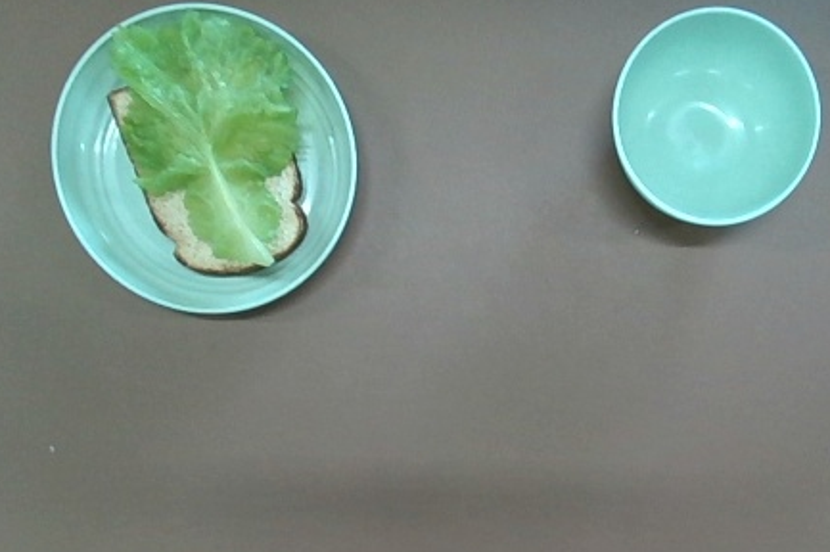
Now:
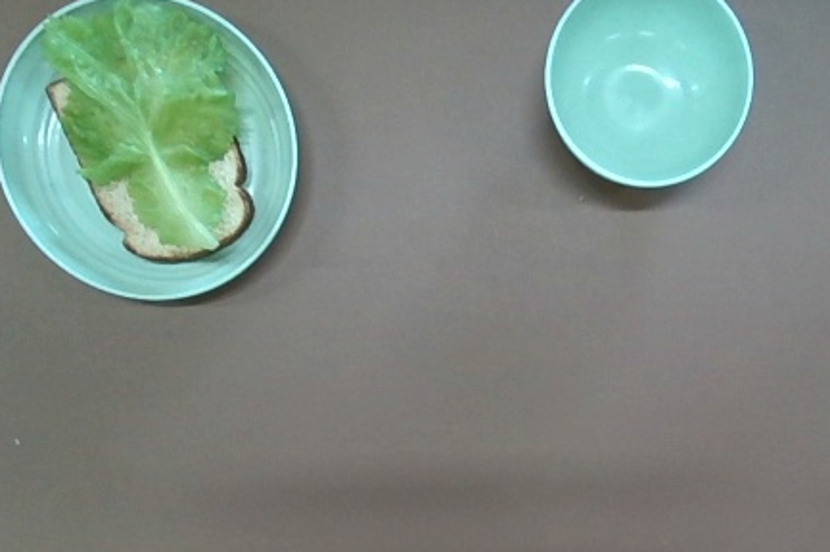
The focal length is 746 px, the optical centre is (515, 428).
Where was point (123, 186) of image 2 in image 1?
[179, 198]
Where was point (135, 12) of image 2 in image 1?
[203, 25]
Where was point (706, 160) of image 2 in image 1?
[767, 202]
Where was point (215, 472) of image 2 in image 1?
[252, 489]
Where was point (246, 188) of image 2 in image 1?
[300, 205]
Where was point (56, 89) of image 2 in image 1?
[118, 97]
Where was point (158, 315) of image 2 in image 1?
[203, 328]
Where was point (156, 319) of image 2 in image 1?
[201, 331]
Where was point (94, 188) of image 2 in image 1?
[149, 198]
